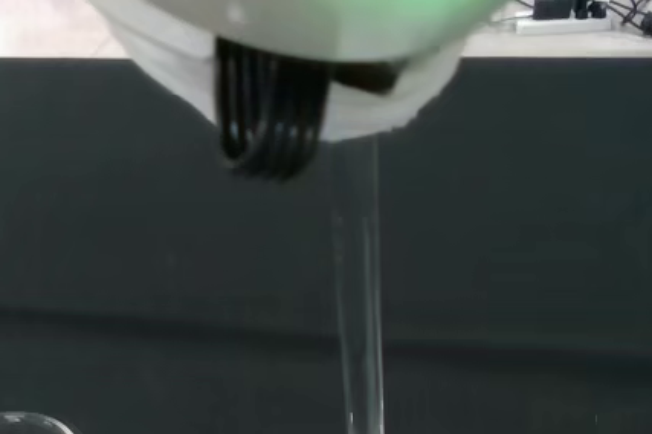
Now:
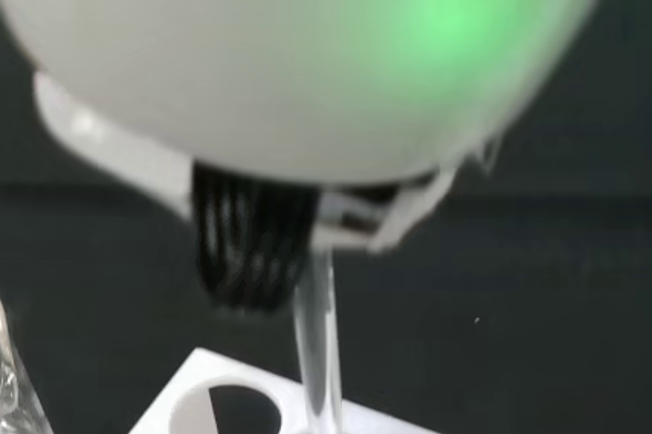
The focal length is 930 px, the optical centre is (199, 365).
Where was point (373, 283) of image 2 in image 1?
[402, 424]
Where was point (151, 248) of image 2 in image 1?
[198, 380]
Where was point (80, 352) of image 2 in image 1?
out of view
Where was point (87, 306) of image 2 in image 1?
[139, 433]
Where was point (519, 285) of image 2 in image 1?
[537, 433]
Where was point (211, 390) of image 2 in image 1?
out of view
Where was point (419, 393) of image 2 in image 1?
out of view
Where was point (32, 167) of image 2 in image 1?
[88, 297]
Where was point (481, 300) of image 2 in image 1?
out of view
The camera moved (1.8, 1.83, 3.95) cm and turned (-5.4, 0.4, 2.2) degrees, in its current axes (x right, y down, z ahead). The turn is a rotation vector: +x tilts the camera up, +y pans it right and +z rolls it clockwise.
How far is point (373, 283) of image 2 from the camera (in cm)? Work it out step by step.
Match in image 1: (402, 424)
Lens distortion: small
With the camera's turn undone = (402, 424) rotated by (5.4, -0.4, -2.2) degrees = (395, 329)
Parallax in y = 329 - 283 = 46 px
Pixels from centre = 329 - 365 = -36 px
Depth = (focal length × move down - pixels from centre × move ahead) / parallax = (930 × 1.83 - (-36) × 3.95) / 46 = (1701.9 - (-142.2)) / 46 = 1844.1 / 46 = 40.1 cm
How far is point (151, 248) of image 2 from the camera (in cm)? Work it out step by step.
Match in image 1: (198, 380)
Lens distortion: small
With the camera's turn undone = (198, 380) rotated by (5.4, -0.4, -2.2) degrees = (190, 292)
Parallax in y = 292 - 248 = 44 px
Pixels from centre = 292 - 365 = -73 px
Depth = (focal length × move down - pixels from centre × move ahead) / parallax = (930 × 1.83 - (-73) × 3.95) / 44 = (1701.9 - (-288.35)) / 44 = 1990.25 / 44 = 45.2 cm
